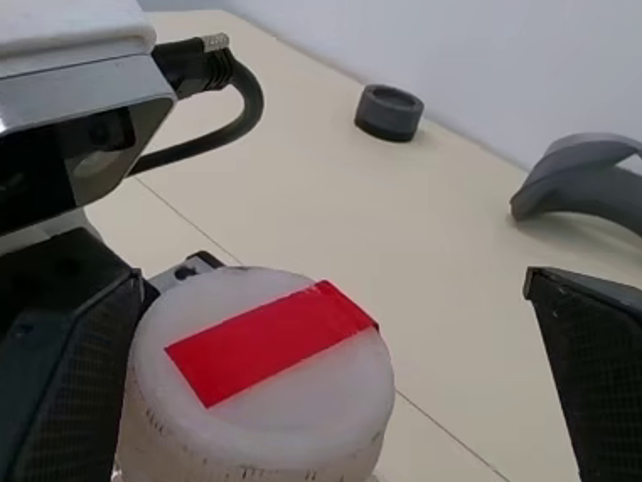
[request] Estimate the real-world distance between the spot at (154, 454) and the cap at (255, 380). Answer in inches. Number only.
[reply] 0.7
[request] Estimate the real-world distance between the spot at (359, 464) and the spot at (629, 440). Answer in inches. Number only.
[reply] 1.5
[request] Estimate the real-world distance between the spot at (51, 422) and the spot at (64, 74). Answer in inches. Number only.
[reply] 2.5
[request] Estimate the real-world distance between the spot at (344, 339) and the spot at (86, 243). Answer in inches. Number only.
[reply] 3.2
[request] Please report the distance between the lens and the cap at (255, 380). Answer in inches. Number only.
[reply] 3.9
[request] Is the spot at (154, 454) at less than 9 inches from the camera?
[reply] Yes
